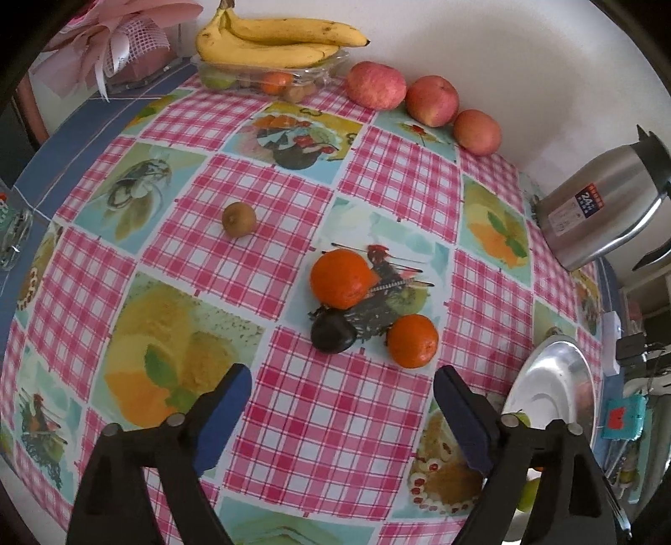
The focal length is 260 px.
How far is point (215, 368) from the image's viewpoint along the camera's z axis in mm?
149

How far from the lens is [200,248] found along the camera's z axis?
6.69 inches

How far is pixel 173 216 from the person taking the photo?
6.74 inches

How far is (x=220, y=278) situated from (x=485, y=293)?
0.227m

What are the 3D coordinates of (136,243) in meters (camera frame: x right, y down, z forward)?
(-0.164, -0.041, 0.156)

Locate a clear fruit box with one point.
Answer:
[269,78]

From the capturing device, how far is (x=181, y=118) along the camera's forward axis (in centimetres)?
20.1

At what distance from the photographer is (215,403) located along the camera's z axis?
0.070 m

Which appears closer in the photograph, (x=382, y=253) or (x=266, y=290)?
(x=266, y=290)

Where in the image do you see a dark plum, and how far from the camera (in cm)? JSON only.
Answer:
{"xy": [334, 333], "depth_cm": 15.5}

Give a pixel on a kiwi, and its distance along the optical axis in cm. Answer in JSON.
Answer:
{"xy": [239, 219], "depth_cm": 16.1}

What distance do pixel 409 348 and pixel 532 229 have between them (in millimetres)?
283

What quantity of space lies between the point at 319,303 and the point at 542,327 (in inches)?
9.98

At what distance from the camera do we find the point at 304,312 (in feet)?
0.573

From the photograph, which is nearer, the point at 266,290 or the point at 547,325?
the point at 266,290

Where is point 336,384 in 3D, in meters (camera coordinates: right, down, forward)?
(-0.003, 0.059, 0.165)

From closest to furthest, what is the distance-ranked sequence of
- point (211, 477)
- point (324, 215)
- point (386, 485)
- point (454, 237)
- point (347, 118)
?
point (211, 477) → point (386, 485) → point (324, 215) → point (454, 237) → point (347, 118)

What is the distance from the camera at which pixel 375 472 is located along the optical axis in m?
0.150

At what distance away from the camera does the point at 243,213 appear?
16.2 centimetres

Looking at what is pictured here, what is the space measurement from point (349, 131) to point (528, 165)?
328 millimetres
